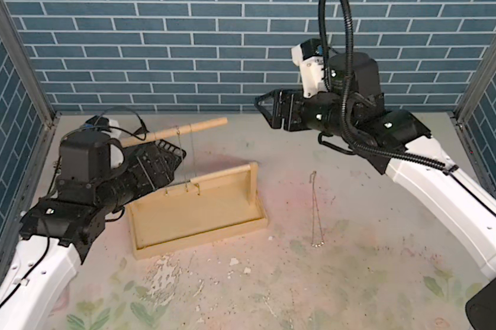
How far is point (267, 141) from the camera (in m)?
1.18
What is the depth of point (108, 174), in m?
0.61
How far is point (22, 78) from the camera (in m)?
1.13
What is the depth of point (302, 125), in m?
0.71
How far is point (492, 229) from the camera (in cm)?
48.4
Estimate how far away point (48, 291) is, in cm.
48.2
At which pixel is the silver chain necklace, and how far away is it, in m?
(317, 232), 0.999 m
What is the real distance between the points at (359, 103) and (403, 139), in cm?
7.7
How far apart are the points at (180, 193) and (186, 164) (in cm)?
9.6
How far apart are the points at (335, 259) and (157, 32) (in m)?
0.68
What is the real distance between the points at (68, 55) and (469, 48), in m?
1.02
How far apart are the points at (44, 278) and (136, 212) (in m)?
0.54
